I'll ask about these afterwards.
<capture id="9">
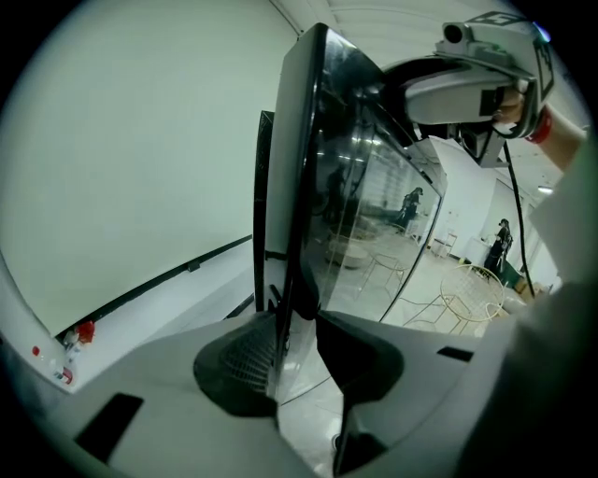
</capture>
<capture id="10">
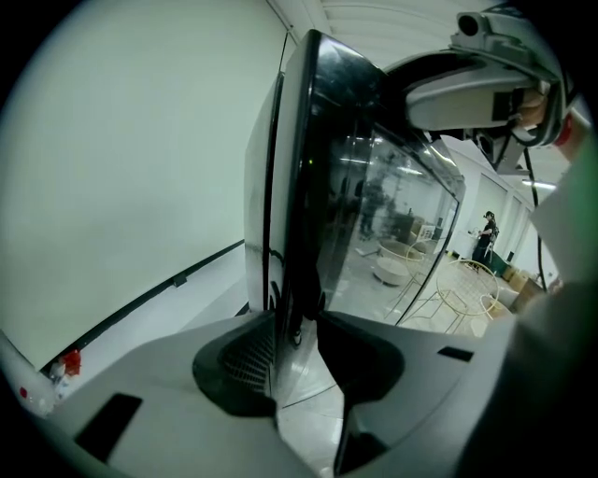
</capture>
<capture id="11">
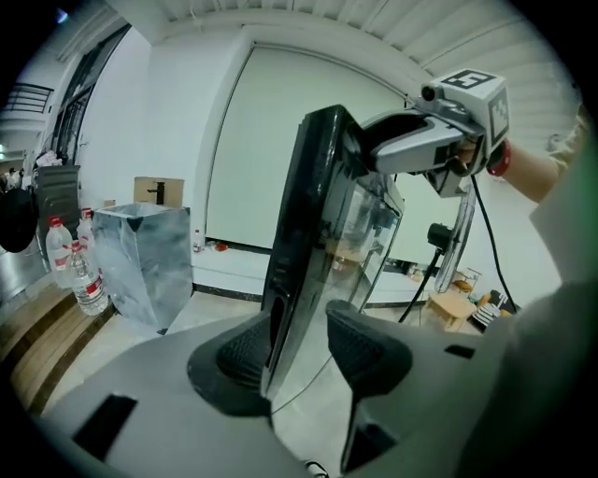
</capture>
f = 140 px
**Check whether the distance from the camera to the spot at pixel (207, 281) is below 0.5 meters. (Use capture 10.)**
no

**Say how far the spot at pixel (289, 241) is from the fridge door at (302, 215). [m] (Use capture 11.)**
0.019

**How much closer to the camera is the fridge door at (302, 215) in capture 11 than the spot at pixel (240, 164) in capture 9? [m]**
0.749

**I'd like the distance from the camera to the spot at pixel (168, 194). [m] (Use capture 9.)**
0.510

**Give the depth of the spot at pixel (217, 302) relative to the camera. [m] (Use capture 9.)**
0.736

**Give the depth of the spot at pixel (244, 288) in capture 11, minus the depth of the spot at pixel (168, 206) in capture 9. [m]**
0.692

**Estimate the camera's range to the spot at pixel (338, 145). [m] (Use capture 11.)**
0.080

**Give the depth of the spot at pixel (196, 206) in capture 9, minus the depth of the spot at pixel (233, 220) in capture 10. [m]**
-0.275

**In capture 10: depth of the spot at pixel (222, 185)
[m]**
0.773

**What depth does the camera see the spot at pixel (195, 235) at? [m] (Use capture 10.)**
0.682

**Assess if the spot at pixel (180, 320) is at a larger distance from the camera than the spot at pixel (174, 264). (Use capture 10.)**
no

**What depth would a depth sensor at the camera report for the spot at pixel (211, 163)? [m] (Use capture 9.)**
0.653

